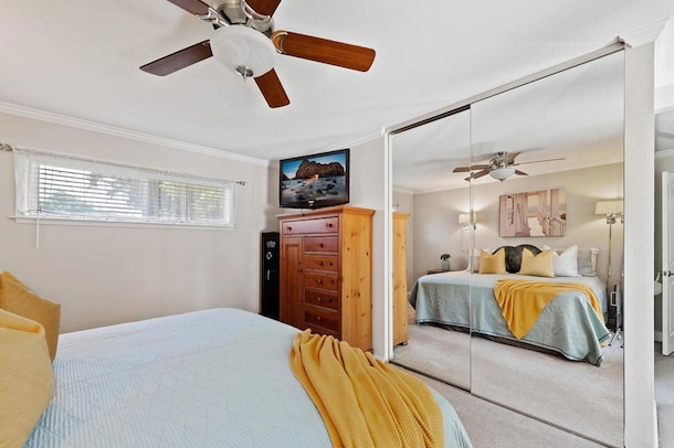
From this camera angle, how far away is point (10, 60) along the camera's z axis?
6.31 feet

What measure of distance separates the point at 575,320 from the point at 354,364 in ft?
5.98

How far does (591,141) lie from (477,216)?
89 cm

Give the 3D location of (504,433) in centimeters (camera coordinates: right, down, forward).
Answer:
(106, 132, 195)

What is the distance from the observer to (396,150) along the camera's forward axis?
10.4ft

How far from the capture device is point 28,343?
898mm

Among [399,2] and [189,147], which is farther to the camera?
[189,147]

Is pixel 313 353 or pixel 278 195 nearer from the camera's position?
pixel 313 353

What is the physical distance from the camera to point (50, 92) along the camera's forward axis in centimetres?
233

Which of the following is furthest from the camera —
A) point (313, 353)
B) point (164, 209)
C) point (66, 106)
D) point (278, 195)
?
point (278, 195)

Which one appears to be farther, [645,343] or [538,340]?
[538,340]

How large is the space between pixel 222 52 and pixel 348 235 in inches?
75.8

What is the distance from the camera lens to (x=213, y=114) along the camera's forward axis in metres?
2.75

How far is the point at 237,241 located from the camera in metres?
3.91

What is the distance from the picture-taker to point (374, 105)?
8.48ft

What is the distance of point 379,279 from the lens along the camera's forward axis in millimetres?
3179

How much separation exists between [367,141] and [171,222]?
233 centimetres

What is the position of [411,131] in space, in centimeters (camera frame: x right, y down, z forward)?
(73, -91, 302)

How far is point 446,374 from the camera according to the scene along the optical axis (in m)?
2.73

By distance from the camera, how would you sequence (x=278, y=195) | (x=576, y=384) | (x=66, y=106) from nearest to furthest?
1. (x=576, y=384)
2. (x=66, y=106)
3. (x=278, y=195)

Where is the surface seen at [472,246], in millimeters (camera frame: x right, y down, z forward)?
(1161, 194, 2636)

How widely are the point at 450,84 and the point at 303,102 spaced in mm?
1141

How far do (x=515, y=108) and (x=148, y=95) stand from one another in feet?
9.40
